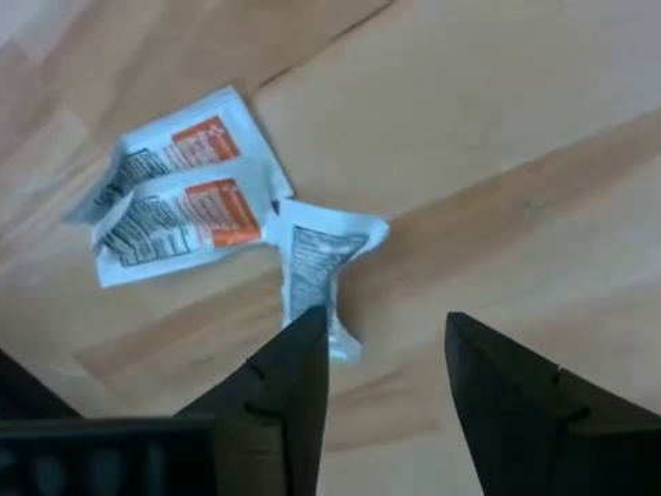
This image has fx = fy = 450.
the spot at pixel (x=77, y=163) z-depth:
14.6 centimetres
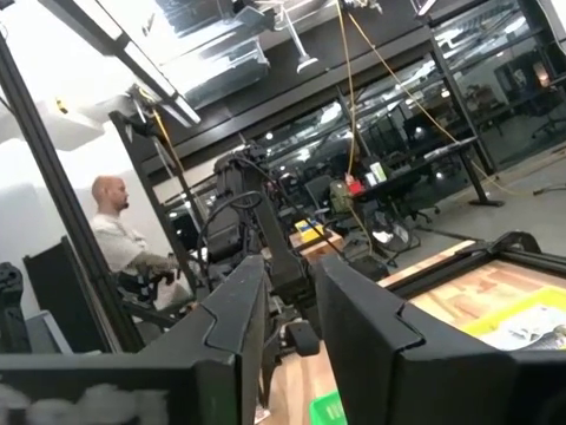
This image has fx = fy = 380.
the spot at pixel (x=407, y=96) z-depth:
462.8 centimetres
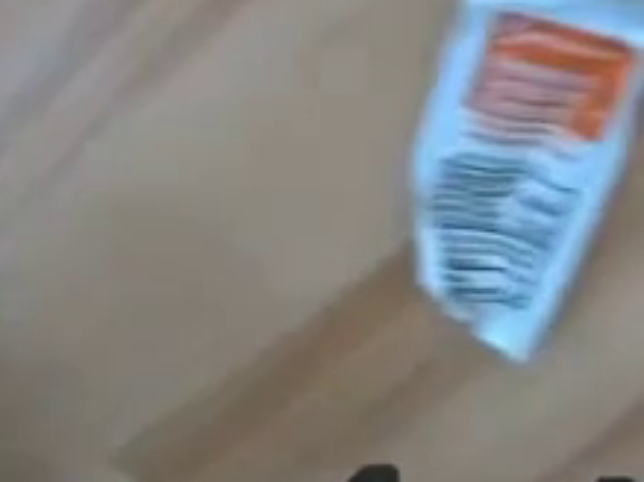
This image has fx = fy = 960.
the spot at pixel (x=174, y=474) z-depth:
20.8 centimetres
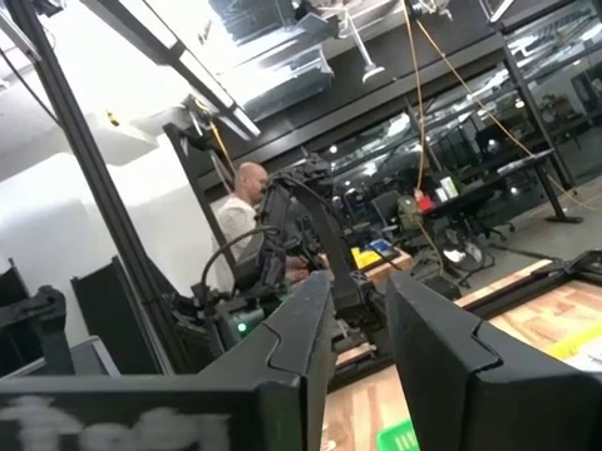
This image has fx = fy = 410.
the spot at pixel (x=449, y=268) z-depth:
406.3 centimetres
